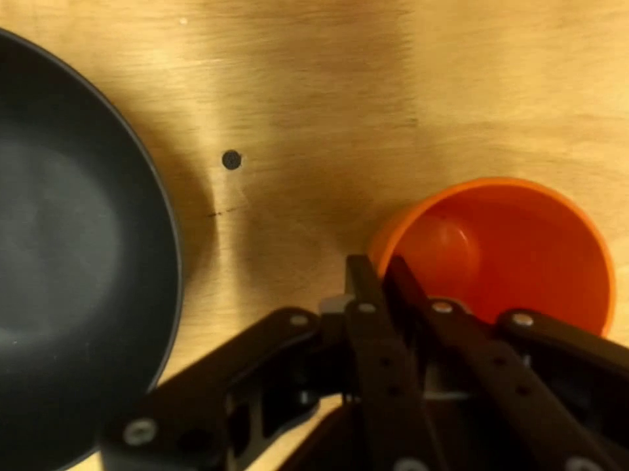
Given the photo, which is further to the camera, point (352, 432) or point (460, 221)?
point (460, 221)

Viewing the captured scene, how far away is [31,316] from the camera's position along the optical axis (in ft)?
0.757

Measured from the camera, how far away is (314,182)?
0.234 m

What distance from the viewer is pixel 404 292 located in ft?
0.467

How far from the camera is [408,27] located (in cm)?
22.7

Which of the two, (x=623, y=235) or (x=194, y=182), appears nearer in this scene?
(x=194, y=182)

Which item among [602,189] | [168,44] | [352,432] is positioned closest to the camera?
[352,432]

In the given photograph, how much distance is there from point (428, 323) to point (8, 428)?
0.188 meters

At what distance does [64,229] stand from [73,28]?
9.3 centimetres

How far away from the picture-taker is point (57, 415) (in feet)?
0.654

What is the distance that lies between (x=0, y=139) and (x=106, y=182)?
2.01 inches

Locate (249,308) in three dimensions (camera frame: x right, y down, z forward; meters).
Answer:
(-0.033, 0.037, 0.242)

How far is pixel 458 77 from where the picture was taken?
232mm

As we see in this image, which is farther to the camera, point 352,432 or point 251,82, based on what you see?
point 251,82

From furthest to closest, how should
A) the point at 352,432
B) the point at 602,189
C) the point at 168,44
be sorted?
the point at 602,189 > the point at 168,44 > the point at 352,432

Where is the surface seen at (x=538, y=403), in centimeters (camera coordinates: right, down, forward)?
(3.9, 3.0, 8.6)

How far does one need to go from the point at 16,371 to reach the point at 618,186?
0.309 m

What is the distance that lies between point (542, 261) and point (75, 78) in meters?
0.184

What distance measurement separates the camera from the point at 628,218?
0.818 ft

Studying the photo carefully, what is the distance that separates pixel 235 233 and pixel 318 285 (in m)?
0.049

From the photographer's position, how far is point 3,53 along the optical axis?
162mm

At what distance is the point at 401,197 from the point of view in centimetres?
23.9

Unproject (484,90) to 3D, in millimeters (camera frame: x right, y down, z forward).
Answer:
(81, -69, 234)
